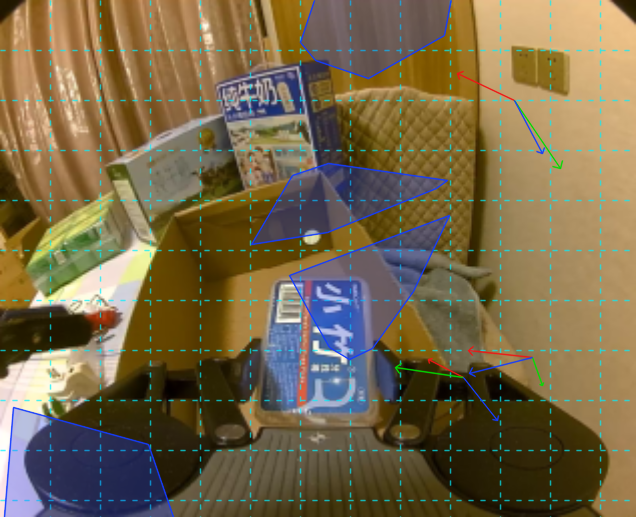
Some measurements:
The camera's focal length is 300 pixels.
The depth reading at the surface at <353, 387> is 108 mm.
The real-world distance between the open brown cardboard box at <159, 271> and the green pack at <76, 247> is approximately 439 mm.
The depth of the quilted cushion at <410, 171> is 660 mm.
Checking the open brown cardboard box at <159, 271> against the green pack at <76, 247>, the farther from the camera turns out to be the green pack.
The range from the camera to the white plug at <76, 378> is 278 mm.
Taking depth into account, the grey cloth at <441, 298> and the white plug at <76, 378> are 707 mm apart.
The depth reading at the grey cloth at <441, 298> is 639 mm.
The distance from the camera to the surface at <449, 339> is 601 mm.
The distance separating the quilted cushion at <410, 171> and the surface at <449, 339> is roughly 399 mm.
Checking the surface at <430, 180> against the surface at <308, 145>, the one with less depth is the surface at <308, 145>.
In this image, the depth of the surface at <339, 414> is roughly 101 mm.
